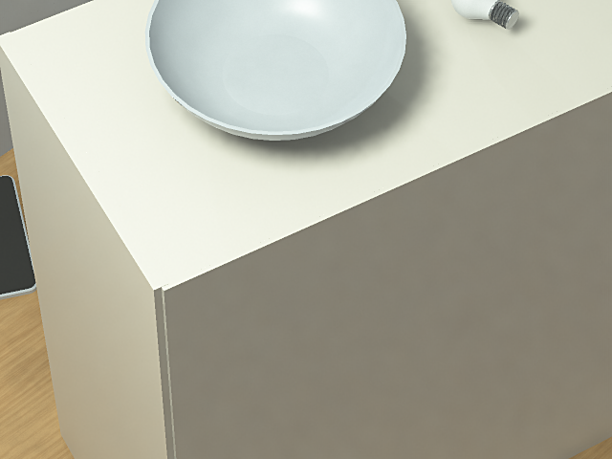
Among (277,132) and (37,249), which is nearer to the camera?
(277,132)

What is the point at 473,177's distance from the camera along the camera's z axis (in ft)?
4.735

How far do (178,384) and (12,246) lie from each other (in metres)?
0.671

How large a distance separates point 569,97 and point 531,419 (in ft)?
1.515

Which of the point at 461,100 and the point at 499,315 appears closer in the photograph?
the point at 461,100

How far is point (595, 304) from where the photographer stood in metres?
1.710

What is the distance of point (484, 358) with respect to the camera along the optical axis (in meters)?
1.676

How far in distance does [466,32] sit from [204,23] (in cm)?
19.9

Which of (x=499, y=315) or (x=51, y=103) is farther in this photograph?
(x=499, y=315)

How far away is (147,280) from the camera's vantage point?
4.415ft

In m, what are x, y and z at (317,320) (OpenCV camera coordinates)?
(0.009, 0.069, 1.481)

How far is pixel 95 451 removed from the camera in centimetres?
180.9

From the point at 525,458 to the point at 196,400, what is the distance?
51.1cm

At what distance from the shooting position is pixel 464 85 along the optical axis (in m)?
1.456

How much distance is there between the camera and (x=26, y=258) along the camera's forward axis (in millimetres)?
2063

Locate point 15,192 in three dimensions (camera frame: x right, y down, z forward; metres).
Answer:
(-0.313, -0.040, 2.115)

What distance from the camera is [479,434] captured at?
178.8cm
